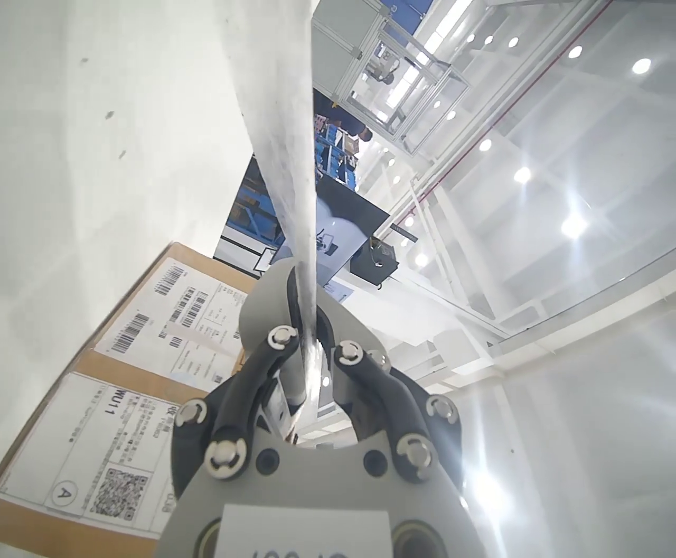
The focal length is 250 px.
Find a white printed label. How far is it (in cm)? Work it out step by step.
Position in the image: (177, 330)
Edge pixels: (157, 373), (198, 271)
Size in pixels = sqrt((198 - 157)**2 + (373 - 271)**2) = 110 px
True size ~ 9.4 cm
Distance = focal length * true size / size in pixels = 250 * 9.4 / 110 = 21.4 cm
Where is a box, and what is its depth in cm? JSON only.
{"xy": [85, 475], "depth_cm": 13.2}
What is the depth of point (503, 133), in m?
4.350
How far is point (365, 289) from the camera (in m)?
4.435
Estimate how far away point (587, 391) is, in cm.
311.8
